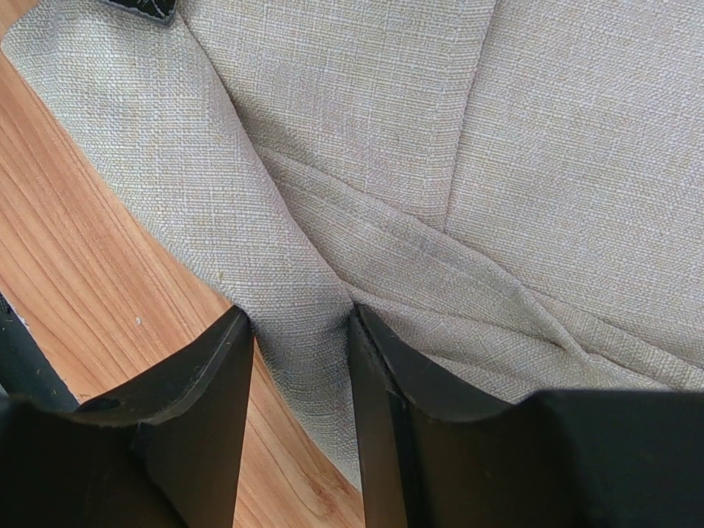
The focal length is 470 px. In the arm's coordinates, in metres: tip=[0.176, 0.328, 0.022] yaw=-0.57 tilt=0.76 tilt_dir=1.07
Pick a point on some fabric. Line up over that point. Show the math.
Fabric: pixel (480, 166)
Spot straight below the gripper: (298, 316)
Error right in the image: about 0.056 m
Error up in the image: about 0.046 m
Image right, in the arm's axes = (cos(yaw), sin(yaw)) = (cos(-0.57), sin(-0.57)) = (0.842, -0.540)
Image up, in the arm's axes = (-sin(yaw), cos(yaw)) = (0.540, 0.842)
Move = error right * image right + error up * image up = 0.056 * (0.842, -0.540) + 0.046 * (0.540, 0.842) = (0.072, 0.008) m
Goal = tip + move = (0.176, 0.328) + (0.072, 0.008) = (0.248, 0.336) m
Length of the move = sqrt(0.072^2 + 0.008^2) = 0.072 m
Lined up before the move (within 0.02 m)? 0.072 >= 0.02, so no
